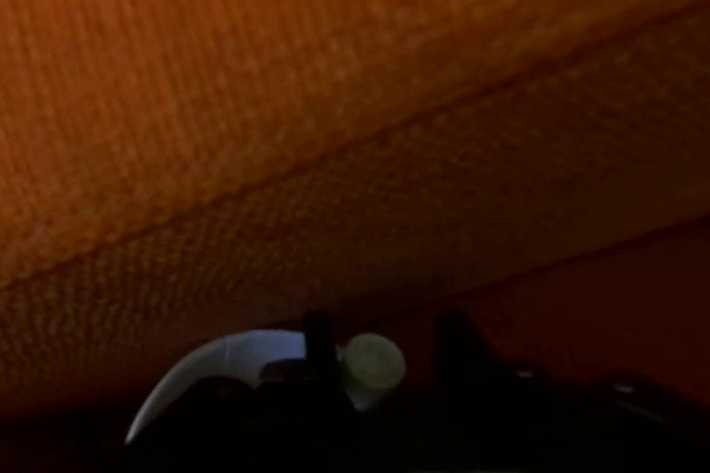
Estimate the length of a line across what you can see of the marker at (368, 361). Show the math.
Physical size ≈ 1.8 cm
Opposite edges: (356, 336), (385, 394)
Size in pixels = √((385 - 356)² + (394 - 336)²) = 65 px
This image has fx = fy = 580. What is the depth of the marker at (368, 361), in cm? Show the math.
Distance from the camera = focal length × physical size / size in pixels = 580 × 1.8 / 65 = 16.1 cm
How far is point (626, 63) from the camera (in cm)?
7.9
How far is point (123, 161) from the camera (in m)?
0.086
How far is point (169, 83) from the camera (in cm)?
8.3
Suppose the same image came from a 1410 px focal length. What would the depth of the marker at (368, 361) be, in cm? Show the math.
Distance from the camera = focal length × physical size / size in pixels = 1410 × 1.8 / 65 = 39.0 cm
